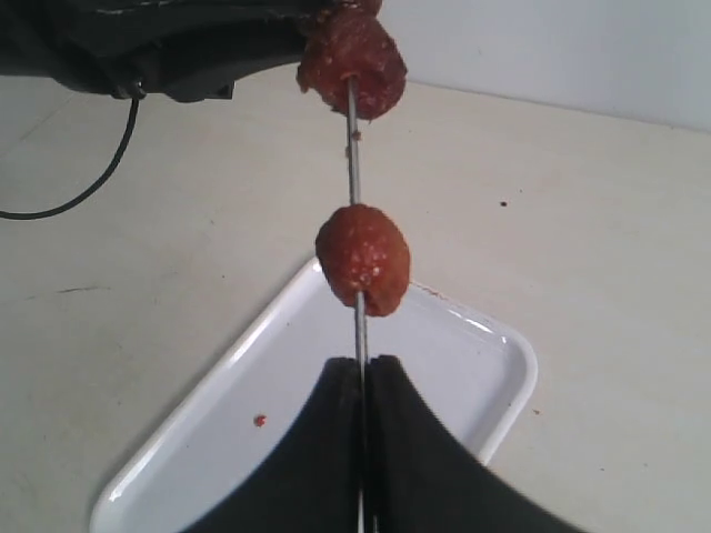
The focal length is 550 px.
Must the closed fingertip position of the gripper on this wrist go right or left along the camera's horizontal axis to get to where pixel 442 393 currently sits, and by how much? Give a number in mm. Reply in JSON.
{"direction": "right", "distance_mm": 53}

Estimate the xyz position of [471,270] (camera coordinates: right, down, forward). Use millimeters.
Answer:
(83, 18, 387)

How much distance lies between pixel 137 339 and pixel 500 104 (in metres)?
0.371

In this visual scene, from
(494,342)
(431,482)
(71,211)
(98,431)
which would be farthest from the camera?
(71,211)

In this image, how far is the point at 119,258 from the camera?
535 mm

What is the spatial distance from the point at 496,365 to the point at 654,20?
0.240 m

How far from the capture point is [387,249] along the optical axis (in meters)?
0.109

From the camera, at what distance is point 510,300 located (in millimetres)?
362

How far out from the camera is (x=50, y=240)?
0.596m

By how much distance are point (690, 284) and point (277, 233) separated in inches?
12.15

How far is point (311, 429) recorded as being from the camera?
3.40 inches

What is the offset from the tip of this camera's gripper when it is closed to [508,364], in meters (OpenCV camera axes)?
(0.092, 0.039, 0.211)

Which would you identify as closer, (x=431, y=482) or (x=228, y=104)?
(x=431, y=482)

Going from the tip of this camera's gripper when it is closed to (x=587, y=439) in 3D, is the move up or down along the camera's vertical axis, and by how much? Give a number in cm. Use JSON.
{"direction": "down", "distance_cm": 7.0}

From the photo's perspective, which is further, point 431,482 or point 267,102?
point 267,102

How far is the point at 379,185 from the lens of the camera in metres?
0.473

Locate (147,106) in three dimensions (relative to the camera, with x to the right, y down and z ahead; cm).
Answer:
(-26.7, -18.0, 71.4)

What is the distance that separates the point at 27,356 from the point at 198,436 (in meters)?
0.219

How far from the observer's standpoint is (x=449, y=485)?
0.070m

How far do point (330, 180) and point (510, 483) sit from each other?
29.7 cm

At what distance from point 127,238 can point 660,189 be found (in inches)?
18.52

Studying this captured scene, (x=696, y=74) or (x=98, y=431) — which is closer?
(x=696, y=74)

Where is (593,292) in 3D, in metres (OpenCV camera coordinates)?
(0.151, 0.030, 0.346)

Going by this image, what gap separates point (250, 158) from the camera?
0.564 meters

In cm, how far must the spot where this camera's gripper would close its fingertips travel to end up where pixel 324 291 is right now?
29.8

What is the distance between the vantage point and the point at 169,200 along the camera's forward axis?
0.567 meters

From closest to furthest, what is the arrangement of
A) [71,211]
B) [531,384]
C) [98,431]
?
[531,384] → [98,431] → [71,211]
